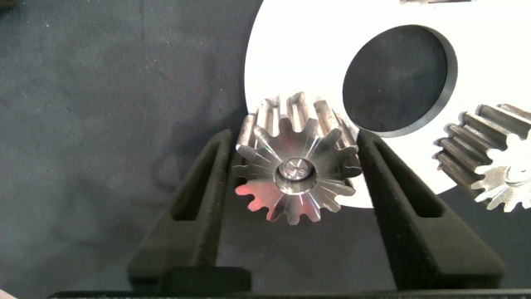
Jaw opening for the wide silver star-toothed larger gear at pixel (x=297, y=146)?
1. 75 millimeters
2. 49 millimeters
2

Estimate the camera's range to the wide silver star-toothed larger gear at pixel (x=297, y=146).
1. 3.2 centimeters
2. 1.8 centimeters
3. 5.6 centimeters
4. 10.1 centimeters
4

